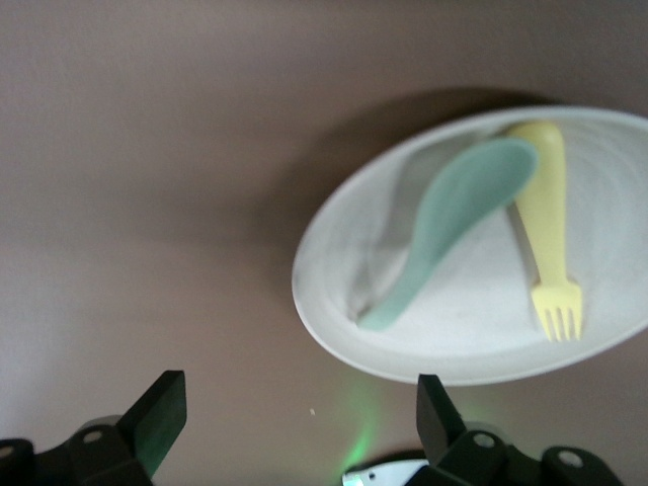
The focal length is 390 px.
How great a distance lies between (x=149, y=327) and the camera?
0.268 meters

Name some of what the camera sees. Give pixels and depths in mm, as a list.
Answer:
- plate (457, 350): 273 mm

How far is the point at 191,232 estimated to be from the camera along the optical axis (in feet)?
0.674

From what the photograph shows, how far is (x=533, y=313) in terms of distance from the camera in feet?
0.803

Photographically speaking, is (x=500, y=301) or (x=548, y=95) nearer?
(x=548, y=95)

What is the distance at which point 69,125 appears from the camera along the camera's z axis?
0.164 meters

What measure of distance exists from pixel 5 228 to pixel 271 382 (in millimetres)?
207

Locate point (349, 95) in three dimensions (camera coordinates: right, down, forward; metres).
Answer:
(0.009, -0.060, 0.154)

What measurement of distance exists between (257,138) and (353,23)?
0.059 m

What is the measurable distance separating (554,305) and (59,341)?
0.335m

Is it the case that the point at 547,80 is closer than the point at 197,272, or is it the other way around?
the point at 547,80

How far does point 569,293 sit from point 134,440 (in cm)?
22.7

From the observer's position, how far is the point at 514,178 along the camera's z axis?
16.6cm

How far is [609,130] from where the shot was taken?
0.160 metres

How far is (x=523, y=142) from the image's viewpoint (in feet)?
0.510

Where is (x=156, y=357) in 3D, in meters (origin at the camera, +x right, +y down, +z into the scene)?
(-0.130, 0.084, 0.296)

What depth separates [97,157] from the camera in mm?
174

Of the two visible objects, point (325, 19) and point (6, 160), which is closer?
point (325, 19)
